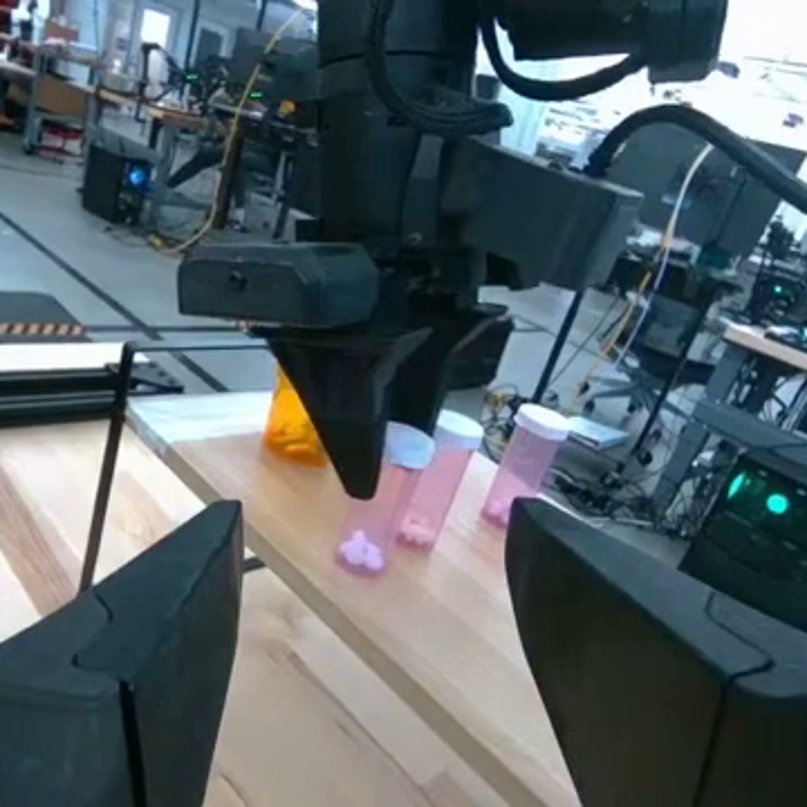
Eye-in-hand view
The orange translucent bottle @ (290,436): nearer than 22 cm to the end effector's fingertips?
No
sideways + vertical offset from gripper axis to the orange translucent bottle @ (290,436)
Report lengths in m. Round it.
Left by 0.02 m, down by 0.09 m
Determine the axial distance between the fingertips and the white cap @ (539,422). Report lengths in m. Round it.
0.24 m
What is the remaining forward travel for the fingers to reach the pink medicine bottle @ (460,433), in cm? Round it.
20 cm
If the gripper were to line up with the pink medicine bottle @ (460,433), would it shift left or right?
Right
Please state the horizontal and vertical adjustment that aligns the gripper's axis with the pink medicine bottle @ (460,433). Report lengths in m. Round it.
Right by 0.05 m, down by 0.07 m
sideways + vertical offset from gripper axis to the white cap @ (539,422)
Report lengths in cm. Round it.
Right by 10 cm, down by 8 cm
